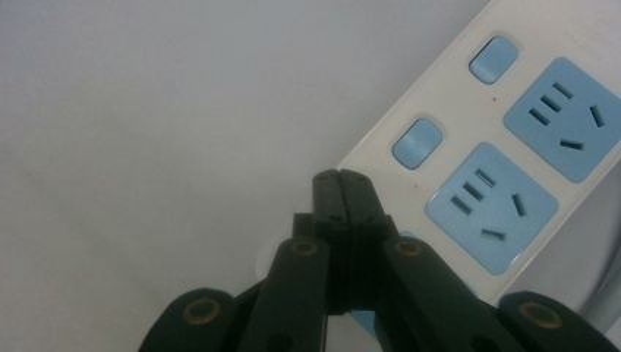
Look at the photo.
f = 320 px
To shove the blue socket toward the middle of the image, which side of it do you press on, left or right? Right.
For someone behind the camera facing the same way, is the blue socket on their right-hand side? Yes.
If the two vertical halves of the frame changed places, would the blue rocker switch be found to the right of the centre line? No.
Would it be a mistake to say the blue socket is smaller than the blue rocker switch? Yes.
Reading the photo row by row from the bottom, which of the blue socket or the blue rocker switch would you reach first? The blue socket.
